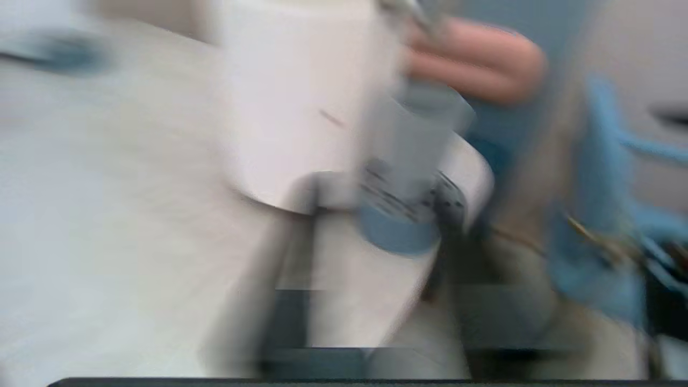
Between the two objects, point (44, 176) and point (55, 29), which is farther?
point (55, 29)

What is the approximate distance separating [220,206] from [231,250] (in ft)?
0.28

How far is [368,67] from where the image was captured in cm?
34.3

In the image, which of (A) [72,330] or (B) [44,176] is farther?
(B) [44,176]

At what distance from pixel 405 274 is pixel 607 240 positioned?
598 mm

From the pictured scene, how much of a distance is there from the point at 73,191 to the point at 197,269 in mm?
250

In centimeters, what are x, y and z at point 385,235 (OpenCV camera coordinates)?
(4.9, 4.4, 41.4)

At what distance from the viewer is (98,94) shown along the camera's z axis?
73.3 centimetres

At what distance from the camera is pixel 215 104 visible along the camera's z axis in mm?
700

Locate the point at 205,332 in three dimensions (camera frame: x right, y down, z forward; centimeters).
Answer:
(-13.1, 12.8, 33.0)

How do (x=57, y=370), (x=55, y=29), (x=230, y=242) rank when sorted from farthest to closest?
(x=55, y=29) → (x=230, y=242) → (x=57, y=370)

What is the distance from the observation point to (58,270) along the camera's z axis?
1.233 ft

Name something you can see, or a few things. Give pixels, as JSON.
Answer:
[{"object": "cup", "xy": [416, 135]}]

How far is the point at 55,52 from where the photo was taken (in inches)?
30.44

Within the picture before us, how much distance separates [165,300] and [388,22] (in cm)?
35.2

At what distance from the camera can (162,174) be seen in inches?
20.64

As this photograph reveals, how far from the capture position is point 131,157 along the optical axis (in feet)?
1.83

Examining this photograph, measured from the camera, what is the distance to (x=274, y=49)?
33.3 centimetres
